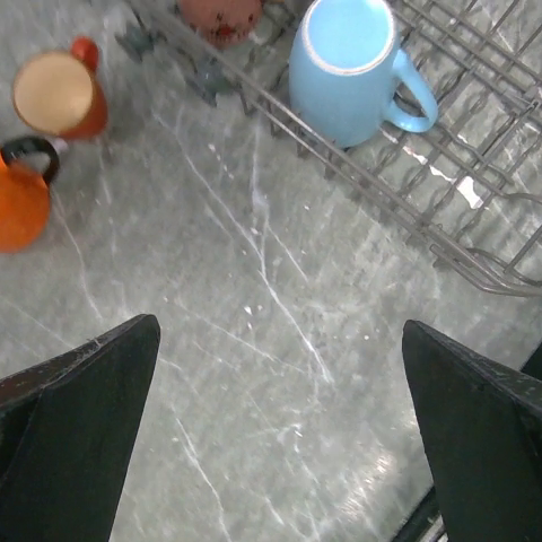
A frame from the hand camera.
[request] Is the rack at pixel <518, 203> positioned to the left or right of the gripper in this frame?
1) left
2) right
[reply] 2)
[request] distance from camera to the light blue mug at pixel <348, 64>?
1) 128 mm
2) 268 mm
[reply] 2)
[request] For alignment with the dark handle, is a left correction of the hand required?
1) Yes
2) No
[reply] 1)
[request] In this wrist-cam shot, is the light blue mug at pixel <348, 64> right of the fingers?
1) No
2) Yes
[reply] 2)
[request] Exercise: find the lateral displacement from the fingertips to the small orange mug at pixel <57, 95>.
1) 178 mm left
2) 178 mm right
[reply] 1)
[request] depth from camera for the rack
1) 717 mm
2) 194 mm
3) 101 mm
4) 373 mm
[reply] 4)
